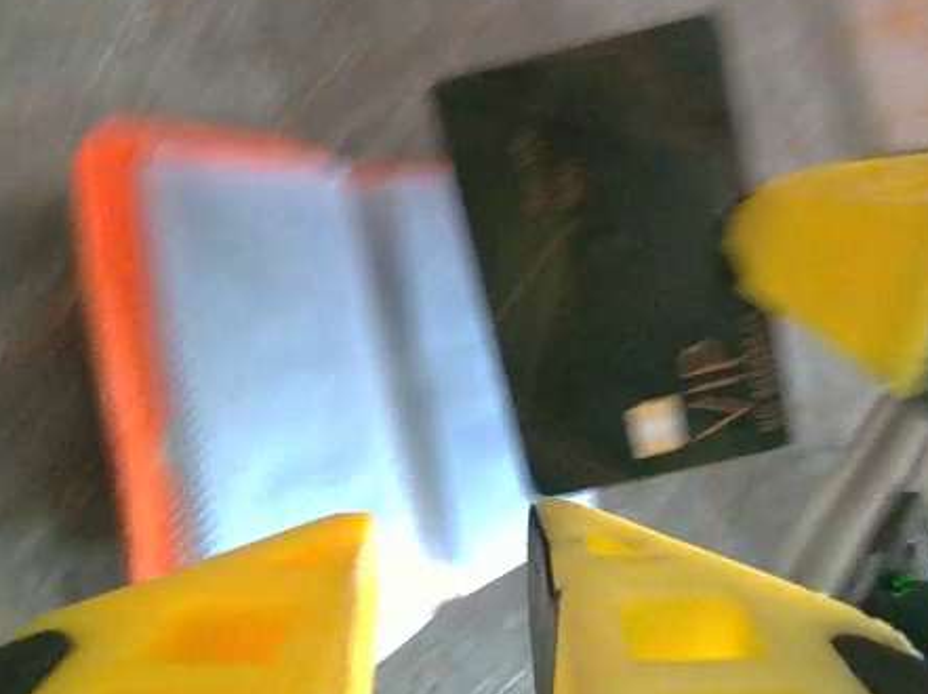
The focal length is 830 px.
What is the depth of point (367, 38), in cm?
21.6
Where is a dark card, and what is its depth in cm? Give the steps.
Pixel: (594, 154)
Edge pixels: (572, 52), (664, 471)
Size in the image = sqrt((664 - 572)^2 + (471 - 52)^2) = 429 px
Real size ≈ 8.3 cm
Distance from the camera = focal length * real size / size in the image = 830 * 8.3 / 429 = 16.1 cm
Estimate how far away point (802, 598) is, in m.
0.068
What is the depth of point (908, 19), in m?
0.591
